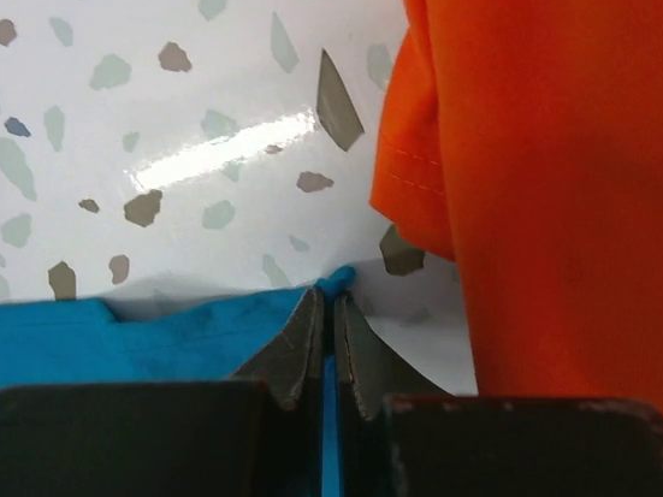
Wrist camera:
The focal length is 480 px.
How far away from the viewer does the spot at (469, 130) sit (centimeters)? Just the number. 8.7
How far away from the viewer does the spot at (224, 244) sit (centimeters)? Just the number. 16.0
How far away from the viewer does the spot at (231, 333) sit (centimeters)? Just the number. 16.9
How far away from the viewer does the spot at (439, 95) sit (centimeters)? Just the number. 9.1
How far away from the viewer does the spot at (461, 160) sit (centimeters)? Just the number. 9.0
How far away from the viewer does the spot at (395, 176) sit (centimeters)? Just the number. 10.9
